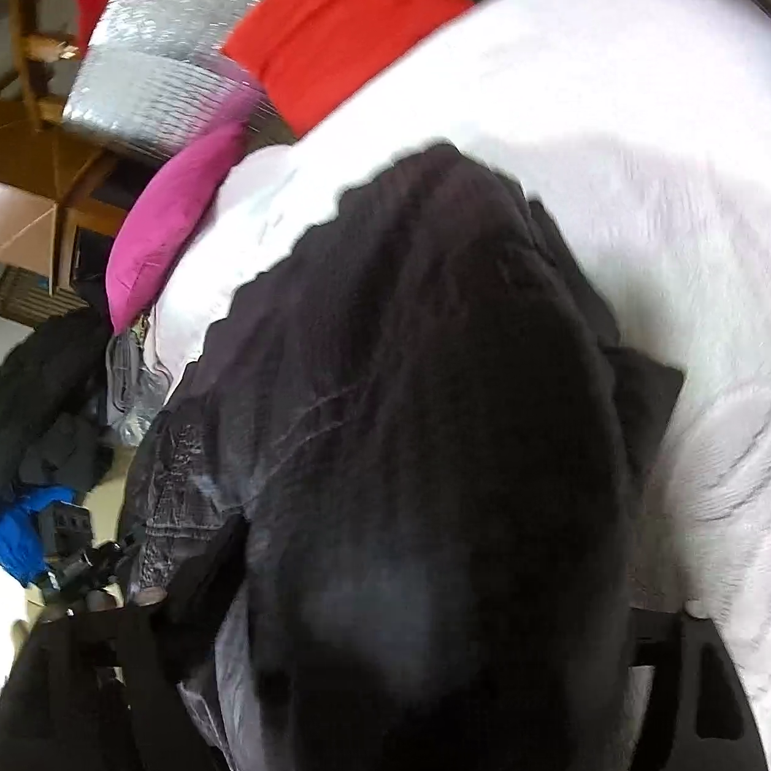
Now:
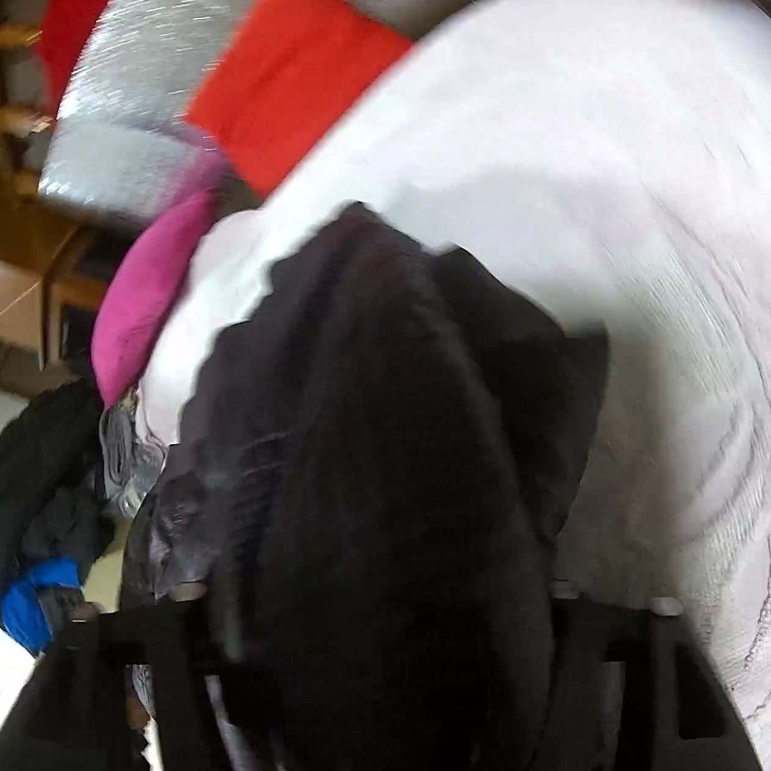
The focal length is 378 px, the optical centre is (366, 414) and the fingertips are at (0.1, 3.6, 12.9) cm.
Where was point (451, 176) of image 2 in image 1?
[517, 134]
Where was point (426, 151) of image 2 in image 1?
[488, 106]
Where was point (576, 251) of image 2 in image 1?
[636, 229]
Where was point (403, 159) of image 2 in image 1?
[464, 110]
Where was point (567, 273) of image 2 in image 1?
[622, 248]
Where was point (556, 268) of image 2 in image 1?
[614, 242]
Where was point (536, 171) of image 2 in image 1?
[605, 141]
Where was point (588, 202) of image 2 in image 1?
[655, 182]
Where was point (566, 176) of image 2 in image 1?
[637, 152]
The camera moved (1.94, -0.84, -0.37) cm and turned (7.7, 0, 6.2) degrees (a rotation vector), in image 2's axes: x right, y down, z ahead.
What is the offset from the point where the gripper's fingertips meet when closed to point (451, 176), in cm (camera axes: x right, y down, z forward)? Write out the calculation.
In image 1: (517, 134)
Lens distortion: too large to triangulate
Estimated depth ≈ 17.9 cm
Right of the camera ≈ 4.8 cm
Down from the camera ≈ -13.4 cm
Offset = (right, down, depth) − fingertips = (4.8, -13.4, 17.9) − (0.1, 3.6, 12.9) = (4.7, -17.0, 5.0) cm
Is that point where the fingertips would close? no
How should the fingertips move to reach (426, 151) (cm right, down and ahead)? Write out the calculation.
In image 1: (488, 106)
Lens distortion: too large to triangulate
Estimated depth ≈ 20.8 cm
Right of the camera ≈ 4.0 cm
Down from the camera ≈ -17.7 cm
Offset = (right, down, depth) − fingertips = (4.0, -17.7, 20.8) − (0.1, 3.6, 12.9) = (3.9, -21.3, 7.9) cm
Is that point where the fingertips would close? no
